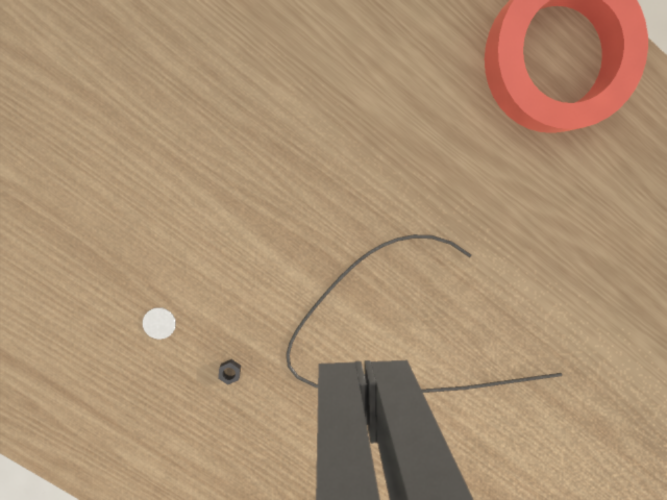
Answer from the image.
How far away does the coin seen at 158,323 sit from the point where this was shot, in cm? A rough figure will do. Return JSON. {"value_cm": 35}
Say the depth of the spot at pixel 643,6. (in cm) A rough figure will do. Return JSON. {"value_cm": 60}
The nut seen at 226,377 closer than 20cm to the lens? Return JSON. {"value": false}
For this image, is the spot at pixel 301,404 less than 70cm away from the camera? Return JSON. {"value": true}
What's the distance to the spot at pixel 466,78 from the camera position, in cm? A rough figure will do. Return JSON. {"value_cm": 34}
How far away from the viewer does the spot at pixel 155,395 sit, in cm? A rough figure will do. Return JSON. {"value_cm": 36}
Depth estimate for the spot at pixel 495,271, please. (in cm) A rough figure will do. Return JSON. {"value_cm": 36}
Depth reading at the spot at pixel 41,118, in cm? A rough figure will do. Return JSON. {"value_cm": 32}
